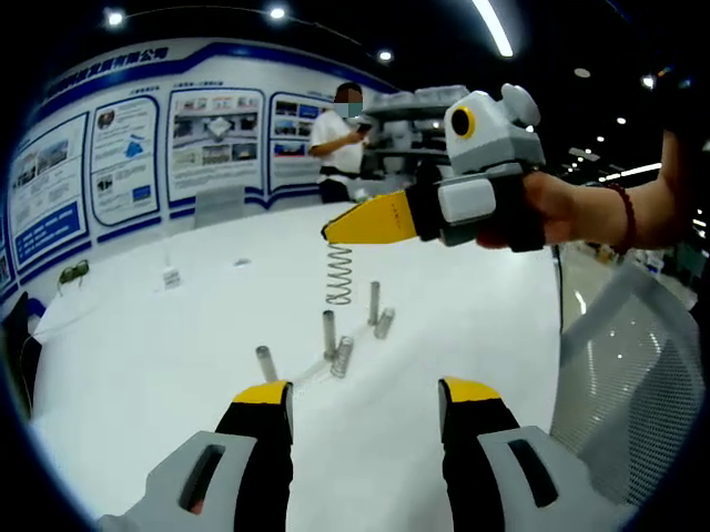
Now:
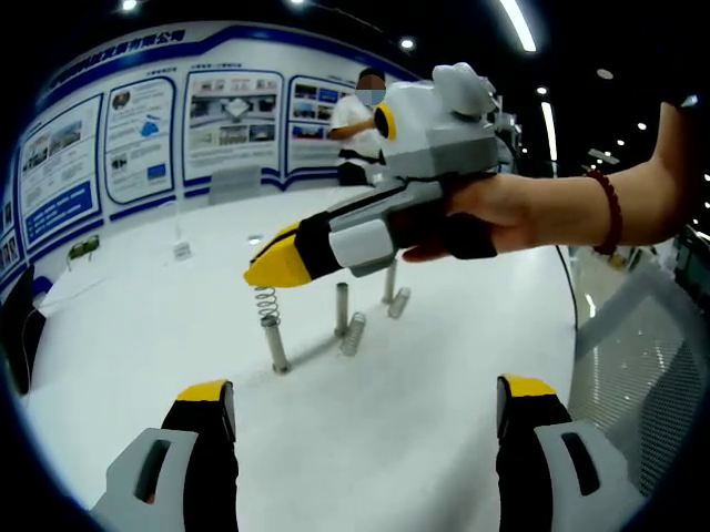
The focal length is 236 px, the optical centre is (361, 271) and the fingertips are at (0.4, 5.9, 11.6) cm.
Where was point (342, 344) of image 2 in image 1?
[332, 367]
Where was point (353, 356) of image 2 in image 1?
[343, 378]
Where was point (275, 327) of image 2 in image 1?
[267, 354]
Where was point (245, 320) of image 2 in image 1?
[237, 348]
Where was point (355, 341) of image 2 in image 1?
[344, 363]
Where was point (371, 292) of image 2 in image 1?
[355, 315]
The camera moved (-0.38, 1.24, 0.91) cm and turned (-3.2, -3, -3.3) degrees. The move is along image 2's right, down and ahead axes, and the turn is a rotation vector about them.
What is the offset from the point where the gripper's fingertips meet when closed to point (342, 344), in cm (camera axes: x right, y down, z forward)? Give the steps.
In image 1: (332, 367)
Lens distortion: small
With the camera's turn undone = (332, 367) rotated by (3.2, 3, 3.3) degrees = (340, 350)
Disparity in y = 350 - 344 = 6 px, too small to triangulate
Depth by eye: about 22.2 cm
Right of the camera: about -1.8 cm
Down from the camera: about 7.1 cm
From the fingertips = (right, down, depth) - fingertips = (-1.8, 7.1, 22.2) - (0.4, 5.9, 11.6) = (-2.2, 1.2, 10.6) cm
Between the fingers? no
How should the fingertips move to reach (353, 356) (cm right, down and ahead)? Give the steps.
In image 1: (343, 378)
Lens distortion: small
With the camera's turn undone = (343, 378) rotated by (3.2, 3, 3.3) degrees = (350, 361)
Disparity in y = 361 - 356 = 5 px, too small to triangulate
Depth by eye: about 21.3 cm
Right of the camera: about -0.7 cm
Down from the camera: about 8.0 cm
From the fingertips = (right, down, depth) - fingertips = (-0.7, 8.0, 21.3) - (0.4, 5.9, 11.6) = (-1.1, 2.1, 9.7) cm
Between the fingers? no
